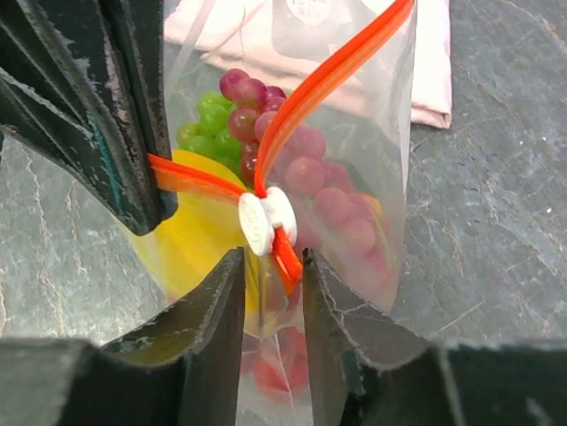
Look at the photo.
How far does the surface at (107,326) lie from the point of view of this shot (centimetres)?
34.6 centimetres, roughly.
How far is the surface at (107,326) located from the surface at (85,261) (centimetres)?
It's about 5.9 centimetres.
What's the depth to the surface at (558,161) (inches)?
Estimated at 16.7 inches.
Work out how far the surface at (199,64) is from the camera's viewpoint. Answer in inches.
It's roughly 18.3 inches from the lens.
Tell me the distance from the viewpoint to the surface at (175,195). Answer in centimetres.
Roughly 13.8 centimetres.
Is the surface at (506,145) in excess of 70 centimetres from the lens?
No.
